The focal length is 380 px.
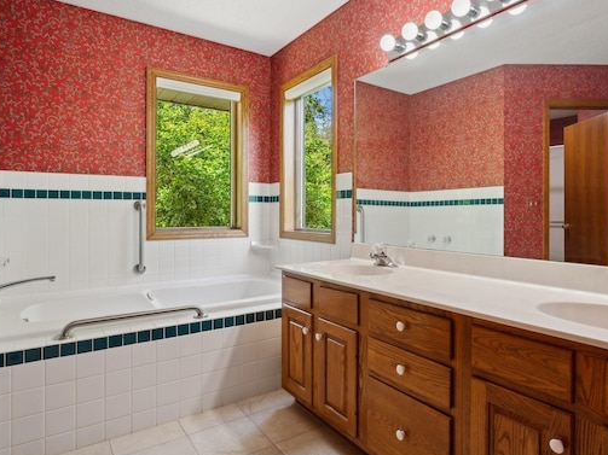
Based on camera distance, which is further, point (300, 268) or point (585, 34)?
point (300, 268)

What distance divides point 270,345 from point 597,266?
1.80 meters

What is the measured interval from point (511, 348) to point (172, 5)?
2.90m

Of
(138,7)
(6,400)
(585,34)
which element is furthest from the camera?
(138,7)

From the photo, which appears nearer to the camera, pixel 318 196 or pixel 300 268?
pixel 300 268

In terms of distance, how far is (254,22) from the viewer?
286 cm

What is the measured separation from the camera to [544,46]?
1.50 meters

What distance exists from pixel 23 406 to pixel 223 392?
0.93 meters

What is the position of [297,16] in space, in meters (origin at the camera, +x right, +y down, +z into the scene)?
(-0.04, -1.54, 2.75)

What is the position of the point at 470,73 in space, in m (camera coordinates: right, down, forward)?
(0.82, -0.76, 1.81)

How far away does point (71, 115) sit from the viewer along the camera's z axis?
2773mm

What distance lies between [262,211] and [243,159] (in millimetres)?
498

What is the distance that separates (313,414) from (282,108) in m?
2.41

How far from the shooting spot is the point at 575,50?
141cm

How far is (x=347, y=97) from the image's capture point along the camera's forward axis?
2565mm

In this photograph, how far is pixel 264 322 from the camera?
95.3 inches

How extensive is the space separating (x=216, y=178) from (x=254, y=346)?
5.52 feet

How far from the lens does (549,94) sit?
149 cm

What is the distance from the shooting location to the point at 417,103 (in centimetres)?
207

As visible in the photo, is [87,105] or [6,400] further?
[87,105]

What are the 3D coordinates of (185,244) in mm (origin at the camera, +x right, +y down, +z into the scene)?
(-962, 136, 3216)

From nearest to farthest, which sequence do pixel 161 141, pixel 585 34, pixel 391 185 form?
1. pixel 585 34
2. pixel 391 185
3. pixel 161 141

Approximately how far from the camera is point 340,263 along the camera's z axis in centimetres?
230
